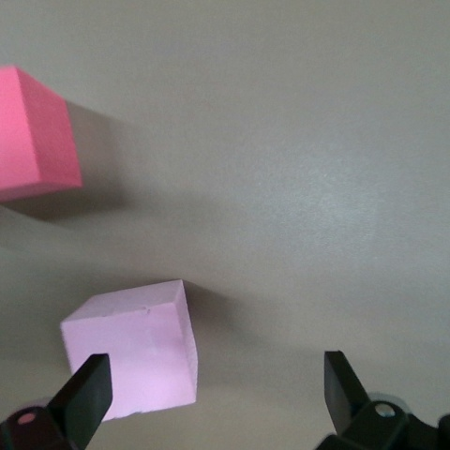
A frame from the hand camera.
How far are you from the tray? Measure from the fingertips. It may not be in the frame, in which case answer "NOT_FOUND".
NOT_FOUND
